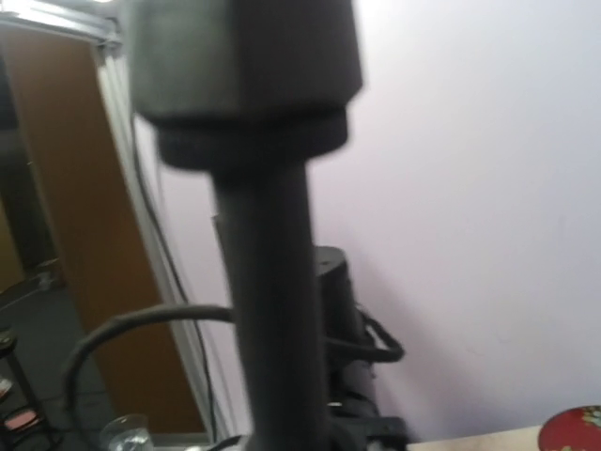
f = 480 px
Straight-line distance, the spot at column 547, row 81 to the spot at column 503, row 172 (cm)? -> Looks like 14.1 centimeters.
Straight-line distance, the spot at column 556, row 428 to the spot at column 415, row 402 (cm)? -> Looks like 22.4 centimeters.
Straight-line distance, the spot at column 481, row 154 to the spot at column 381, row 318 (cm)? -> Looks like 28.5 centimeters.
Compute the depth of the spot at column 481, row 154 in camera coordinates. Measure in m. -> 0.638 meters, roughly.
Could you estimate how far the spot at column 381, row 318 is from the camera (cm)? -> That's 72.1 centimeters.
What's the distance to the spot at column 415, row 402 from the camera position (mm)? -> It's roughly 744 millimeters from the lens.
